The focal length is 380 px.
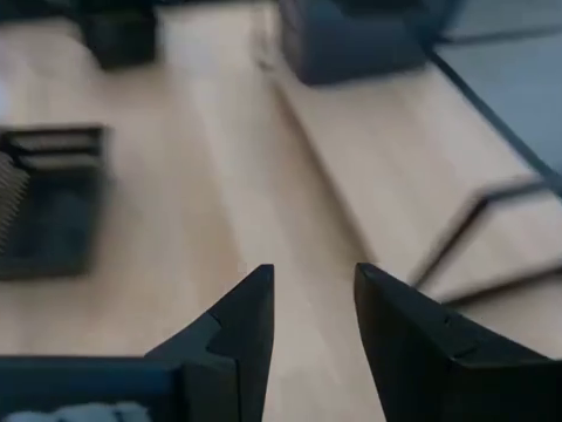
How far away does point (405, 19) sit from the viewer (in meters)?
0.414

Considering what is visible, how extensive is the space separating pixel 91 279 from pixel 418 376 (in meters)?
0.315

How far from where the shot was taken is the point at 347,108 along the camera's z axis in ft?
1.357

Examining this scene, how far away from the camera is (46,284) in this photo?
315mm

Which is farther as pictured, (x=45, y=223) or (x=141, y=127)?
(x=141, y=127)

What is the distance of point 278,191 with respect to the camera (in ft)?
1.271

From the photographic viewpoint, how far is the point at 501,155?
37.0 cm

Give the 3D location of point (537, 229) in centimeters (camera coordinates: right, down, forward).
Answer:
(21.2, 1.5, 31.1)

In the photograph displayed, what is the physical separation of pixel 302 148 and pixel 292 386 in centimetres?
25.0

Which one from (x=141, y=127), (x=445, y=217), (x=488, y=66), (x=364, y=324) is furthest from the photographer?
(x=488, y=66)

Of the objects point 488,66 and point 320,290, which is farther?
point 488,66

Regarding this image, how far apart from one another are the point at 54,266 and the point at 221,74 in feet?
1.060

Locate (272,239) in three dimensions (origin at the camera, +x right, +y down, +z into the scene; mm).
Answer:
(-8, 27, 353)

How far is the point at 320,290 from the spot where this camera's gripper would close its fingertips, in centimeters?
22.3

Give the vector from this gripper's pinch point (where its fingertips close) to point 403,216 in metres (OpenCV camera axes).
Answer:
(0.093, -0.015, 0.206)

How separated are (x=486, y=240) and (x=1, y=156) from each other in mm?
444

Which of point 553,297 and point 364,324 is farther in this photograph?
point 553,297

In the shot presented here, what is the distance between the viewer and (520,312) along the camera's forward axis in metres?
0.323

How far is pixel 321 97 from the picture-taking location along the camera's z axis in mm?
423

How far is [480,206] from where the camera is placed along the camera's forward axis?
0.182 meters

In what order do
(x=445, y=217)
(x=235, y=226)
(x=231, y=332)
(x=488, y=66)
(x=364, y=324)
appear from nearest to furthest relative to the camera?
1. (x=231, y=332)
2. (x=364, y=324)
3. (x=445, y=217)
4. (x=235, y=226)
5. (x=488, y=66)

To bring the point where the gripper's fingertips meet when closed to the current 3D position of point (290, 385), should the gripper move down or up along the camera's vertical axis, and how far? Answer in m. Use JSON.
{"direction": "down", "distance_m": 0.110}

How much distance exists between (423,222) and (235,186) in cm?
18.4

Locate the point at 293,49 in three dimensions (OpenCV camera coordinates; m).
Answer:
(0.014, -0.186, 0.434)

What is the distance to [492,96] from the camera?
73.31 inches

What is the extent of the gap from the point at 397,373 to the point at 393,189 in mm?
276

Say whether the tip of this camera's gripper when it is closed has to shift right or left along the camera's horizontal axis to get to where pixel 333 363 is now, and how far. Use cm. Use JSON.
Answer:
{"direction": "right", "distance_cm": 3.1}
